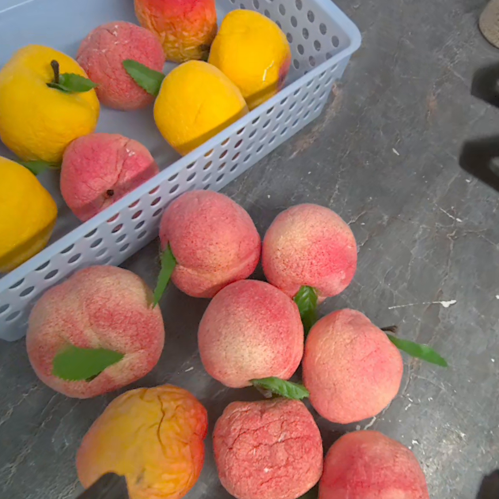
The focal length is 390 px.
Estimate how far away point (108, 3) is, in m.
0.359
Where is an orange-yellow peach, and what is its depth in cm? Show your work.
Position in the image: (141, 446)
Endpoints: (98, 417), (199, 475)
Size in the image = sqrt((199 - 98)**2 + (475 - 417)**2) = 116 px
Actual size ~ 6.3 cm
Depth = focal length * actual size / size in the image = 390 * 6.3 / 116 = 21.2 cm
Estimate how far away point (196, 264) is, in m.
0.251
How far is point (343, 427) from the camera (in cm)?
29.2
